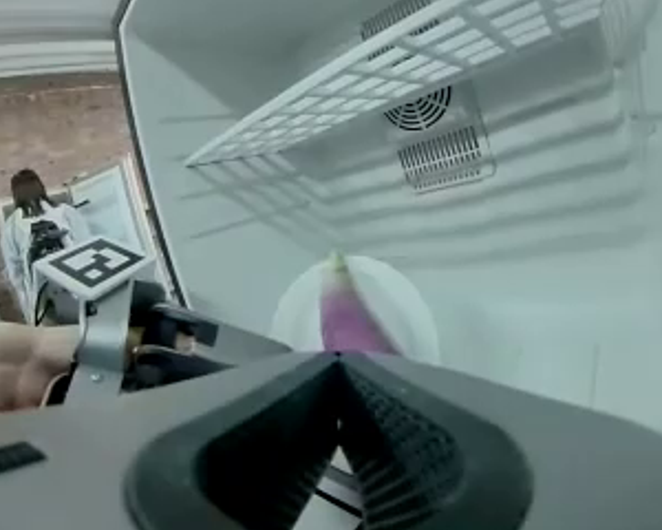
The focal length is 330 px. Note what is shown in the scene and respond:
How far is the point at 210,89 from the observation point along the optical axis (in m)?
0.327

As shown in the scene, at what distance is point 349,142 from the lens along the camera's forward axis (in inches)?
14.78

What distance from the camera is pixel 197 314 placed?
222 millimetres

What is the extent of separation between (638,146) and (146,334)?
35.9 centimetres

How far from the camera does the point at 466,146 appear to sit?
0.290m

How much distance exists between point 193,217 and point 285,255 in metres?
0.120

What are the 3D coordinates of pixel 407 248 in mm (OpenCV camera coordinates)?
(88, -18, 382)

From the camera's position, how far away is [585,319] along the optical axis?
265mm

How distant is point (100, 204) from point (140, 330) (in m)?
1.921

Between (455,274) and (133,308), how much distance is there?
0.303 meters

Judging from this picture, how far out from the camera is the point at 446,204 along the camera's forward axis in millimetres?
329

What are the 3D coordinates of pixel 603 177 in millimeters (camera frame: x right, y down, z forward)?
(226, -63, 221)

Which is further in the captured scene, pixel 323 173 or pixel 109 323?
pixel 323 173

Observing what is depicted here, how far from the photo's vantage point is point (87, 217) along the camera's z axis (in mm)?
1710

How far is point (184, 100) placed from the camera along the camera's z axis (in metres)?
0.309

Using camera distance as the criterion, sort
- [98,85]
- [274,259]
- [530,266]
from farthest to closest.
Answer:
[98,85] → [274,259] → [530,266]

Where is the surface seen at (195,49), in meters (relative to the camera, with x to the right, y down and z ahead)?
(-0.156, -0.234, 0.309)

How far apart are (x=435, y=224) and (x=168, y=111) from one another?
0.306 m

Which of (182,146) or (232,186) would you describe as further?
(232,186)

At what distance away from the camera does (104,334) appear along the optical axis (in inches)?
6.72

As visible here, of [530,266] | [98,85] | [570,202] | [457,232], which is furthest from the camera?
[98,85]

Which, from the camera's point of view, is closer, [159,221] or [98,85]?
[159,221]

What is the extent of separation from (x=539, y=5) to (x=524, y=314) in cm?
27.8
